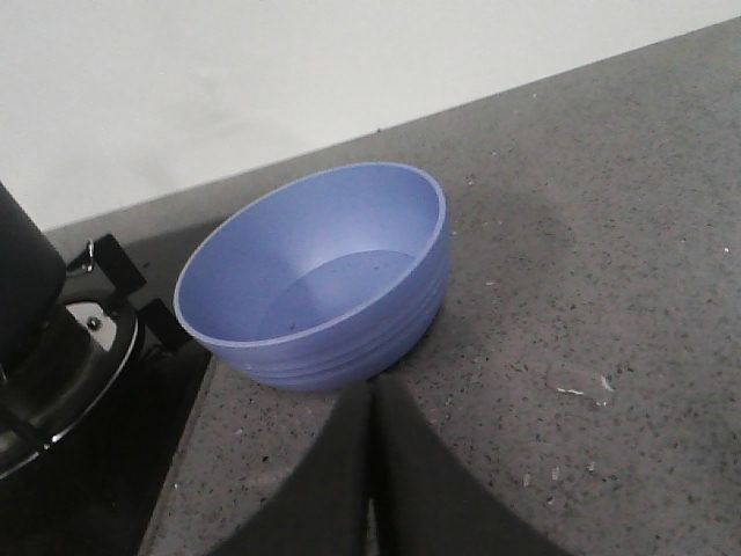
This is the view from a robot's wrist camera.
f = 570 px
### How far must I translate sideways so my jaws align with the bowl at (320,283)?
Left by 3.1 cm.

